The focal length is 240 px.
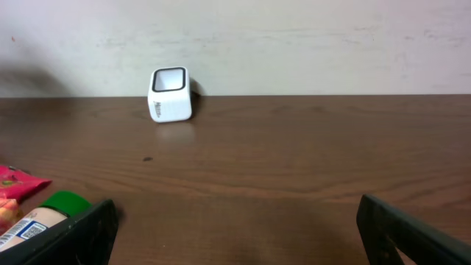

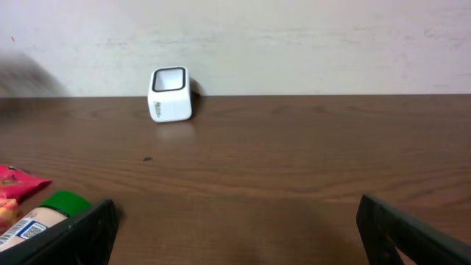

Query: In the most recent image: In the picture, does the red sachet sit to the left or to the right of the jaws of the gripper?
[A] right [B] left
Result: B
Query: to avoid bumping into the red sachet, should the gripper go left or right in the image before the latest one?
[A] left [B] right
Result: B
